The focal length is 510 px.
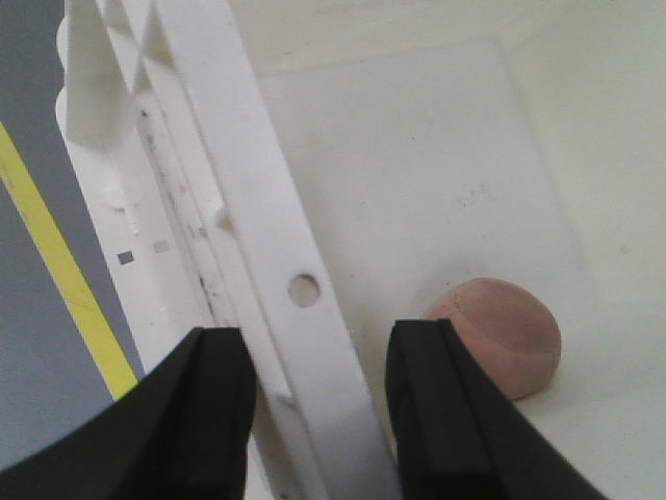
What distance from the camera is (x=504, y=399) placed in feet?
0.276

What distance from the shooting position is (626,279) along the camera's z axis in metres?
0.379

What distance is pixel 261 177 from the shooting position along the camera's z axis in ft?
0.312

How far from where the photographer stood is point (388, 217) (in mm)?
366

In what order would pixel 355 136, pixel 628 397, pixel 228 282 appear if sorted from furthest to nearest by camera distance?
pixel 355 136
pixel 628 397
pixel 228 282

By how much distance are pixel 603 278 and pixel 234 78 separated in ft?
1.287

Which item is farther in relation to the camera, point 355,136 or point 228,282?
point 355,136

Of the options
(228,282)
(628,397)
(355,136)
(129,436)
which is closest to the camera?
(129,436)

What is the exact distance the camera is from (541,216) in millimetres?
418

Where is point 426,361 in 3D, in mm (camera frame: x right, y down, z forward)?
(19, 24, 93)

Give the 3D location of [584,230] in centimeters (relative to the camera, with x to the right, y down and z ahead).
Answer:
(21.1, 0.3, 41.6)

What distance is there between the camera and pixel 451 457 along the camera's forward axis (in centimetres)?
7.0

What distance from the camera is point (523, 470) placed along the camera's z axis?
0.068m

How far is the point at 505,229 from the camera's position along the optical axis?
0.404 m

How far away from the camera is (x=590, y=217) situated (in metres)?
0.408

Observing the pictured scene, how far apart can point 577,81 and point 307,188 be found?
226 mm

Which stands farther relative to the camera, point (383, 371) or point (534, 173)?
point (534, 173)

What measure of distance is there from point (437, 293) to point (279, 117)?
166 mm

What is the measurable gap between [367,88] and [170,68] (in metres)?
0.285

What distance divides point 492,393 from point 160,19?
8.9cm

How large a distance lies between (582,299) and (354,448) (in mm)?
376

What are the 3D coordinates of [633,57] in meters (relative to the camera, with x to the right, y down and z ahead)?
(0.209, -0.113, 0.346)

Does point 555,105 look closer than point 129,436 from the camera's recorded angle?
No
